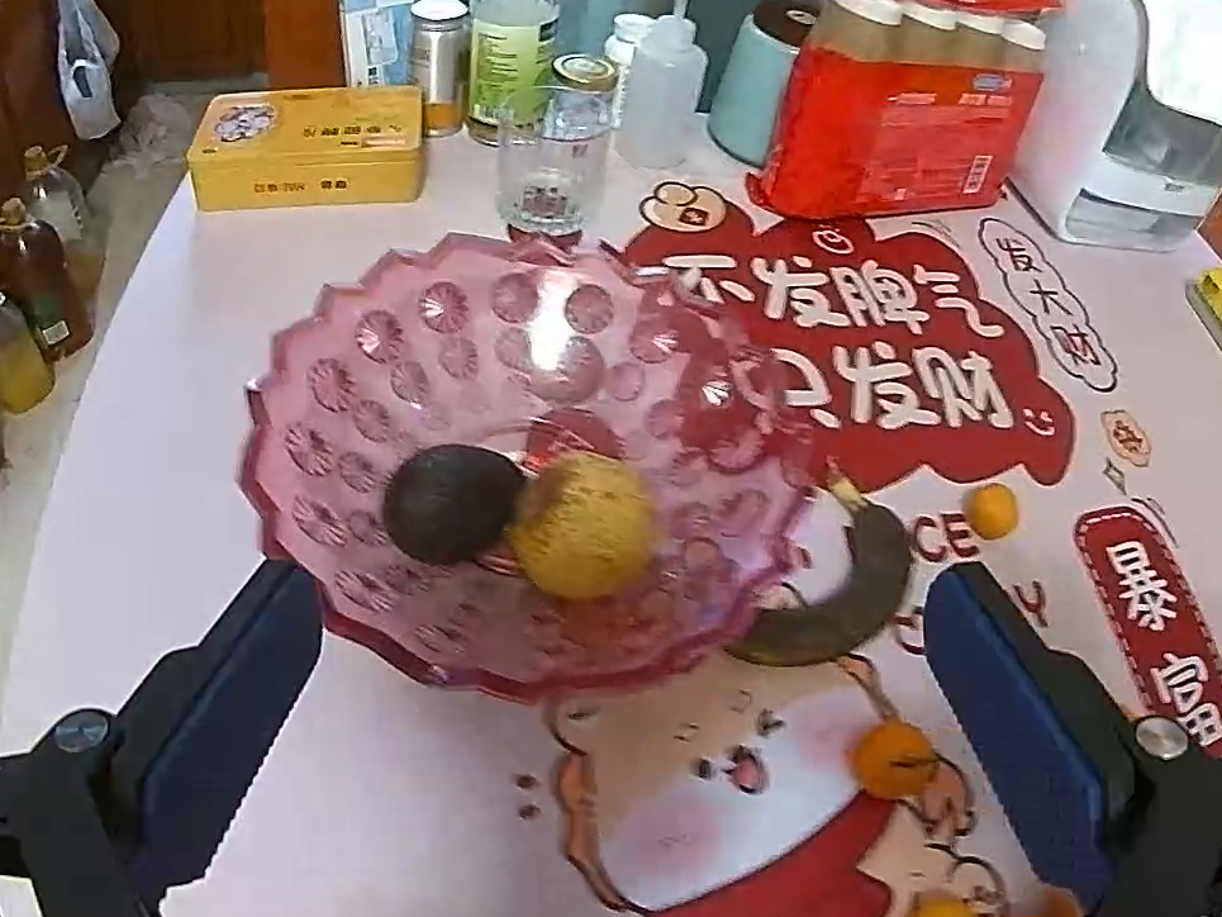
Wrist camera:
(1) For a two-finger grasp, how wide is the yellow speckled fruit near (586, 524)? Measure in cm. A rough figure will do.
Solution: 6 cm
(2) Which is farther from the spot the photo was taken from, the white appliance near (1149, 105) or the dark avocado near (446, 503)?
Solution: The white appliance
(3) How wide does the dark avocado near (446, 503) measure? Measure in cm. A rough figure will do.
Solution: 6 cm
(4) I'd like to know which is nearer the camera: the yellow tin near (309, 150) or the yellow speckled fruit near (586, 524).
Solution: The yellow speckled fruit
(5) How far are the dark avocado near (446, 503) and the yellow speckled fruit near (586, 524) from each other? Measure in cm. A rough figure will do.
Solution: 6 cm
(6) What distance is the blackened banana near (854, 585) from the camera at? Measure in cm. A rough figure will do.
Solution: 38 cm
